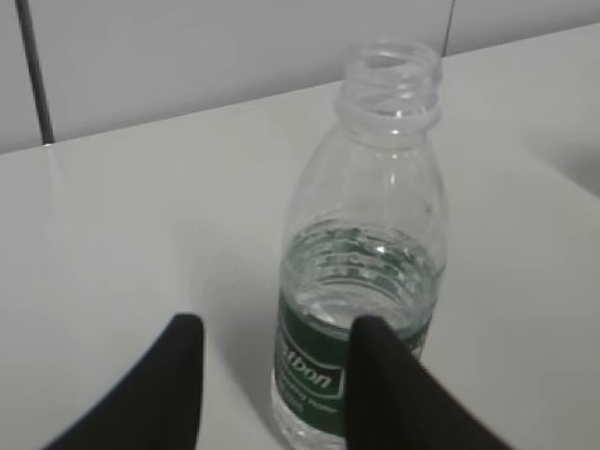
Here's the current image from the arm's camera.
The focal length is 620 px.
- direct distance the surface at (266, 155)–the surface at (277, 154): 0.9 centimeters
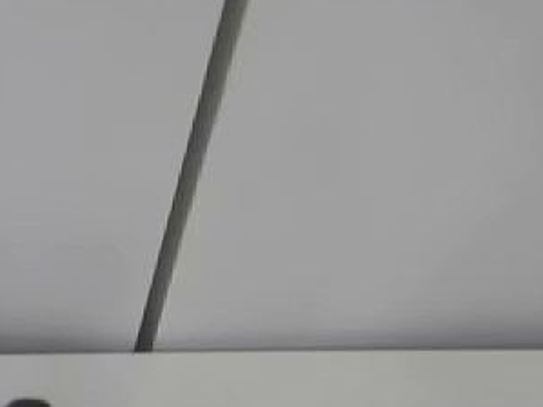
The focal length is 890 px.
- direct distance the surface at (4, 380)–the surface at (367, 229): 17.8 centimeters
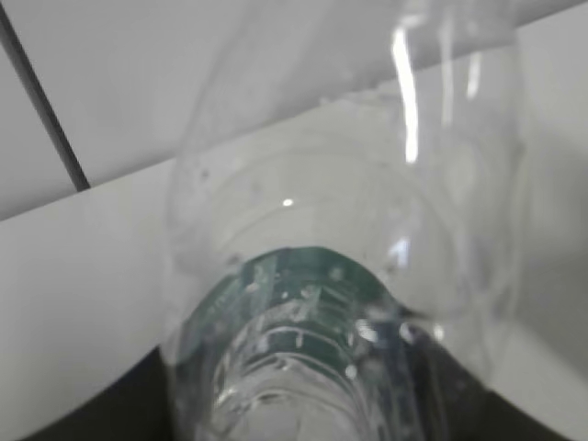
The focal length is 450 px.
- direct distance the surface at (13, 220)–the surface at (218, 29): 17.7 centimeters
